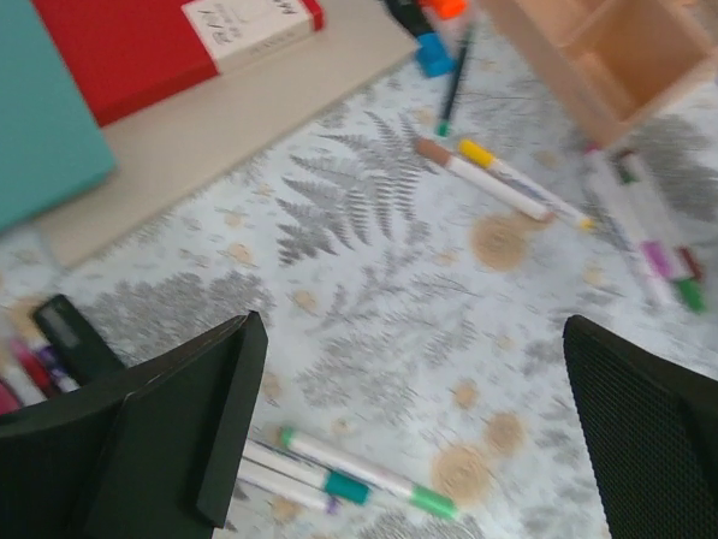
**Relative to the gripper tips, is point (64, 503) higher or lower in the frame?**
lower

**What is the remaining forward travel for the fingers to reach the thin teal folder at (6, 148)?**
7.6 inches

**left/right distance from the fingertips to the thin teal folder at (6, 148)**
10.8 inches to the left

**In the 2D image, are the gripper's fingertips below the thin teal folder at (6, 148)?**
yes

